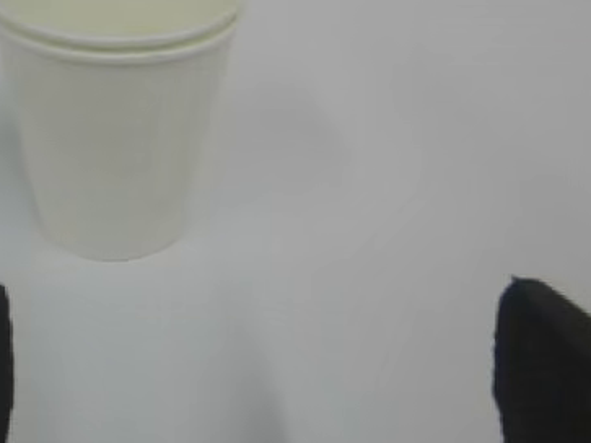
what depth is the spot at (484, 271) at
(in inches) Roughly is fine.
11 inches
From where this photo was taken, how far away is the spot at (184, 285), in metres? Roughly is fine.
0.25 metres
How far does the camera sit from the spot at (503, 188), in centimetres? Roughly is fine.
31 centimetres
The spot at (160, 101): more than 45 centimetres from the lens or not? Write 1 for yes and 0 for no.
0
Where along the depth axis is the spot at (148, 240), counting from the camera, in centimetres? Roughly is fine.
25 centimetres
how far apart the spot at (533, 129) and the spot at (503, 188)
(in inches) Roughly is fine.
2 inches
